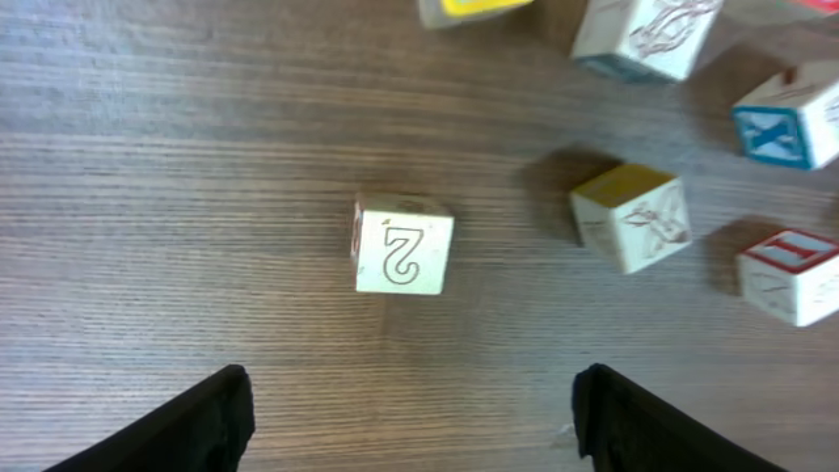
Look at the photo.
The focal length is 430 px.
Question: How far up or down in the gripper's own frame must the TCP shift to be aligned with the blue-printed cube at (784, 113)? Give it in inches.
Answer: up by 1.7 in

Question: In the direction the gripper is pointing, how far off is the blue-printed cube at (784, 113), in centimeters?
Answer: 9.6 cm

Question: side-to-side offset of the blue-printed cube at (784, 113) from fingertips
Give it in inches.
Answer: right by 5.5 in

